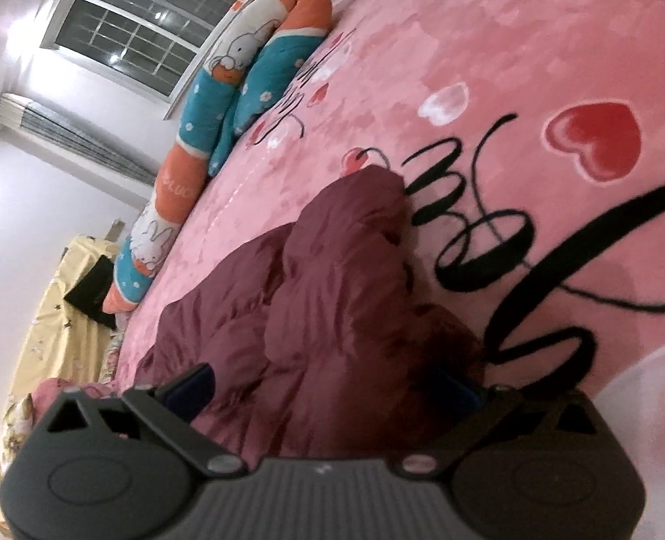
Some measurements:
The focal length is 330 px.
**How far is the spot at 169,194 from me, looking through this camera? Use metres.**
0.826

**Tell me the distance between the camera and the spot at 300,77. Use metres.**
0.564

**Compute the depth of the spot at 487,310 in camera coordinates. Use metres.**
0.129

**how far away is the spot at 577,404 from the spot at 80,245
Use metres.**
2.185

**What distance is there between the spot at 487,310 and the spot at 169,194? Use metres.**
0.900

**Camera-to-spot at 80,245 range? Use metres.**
1.560

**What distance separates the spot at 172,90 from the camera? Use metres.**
1.929

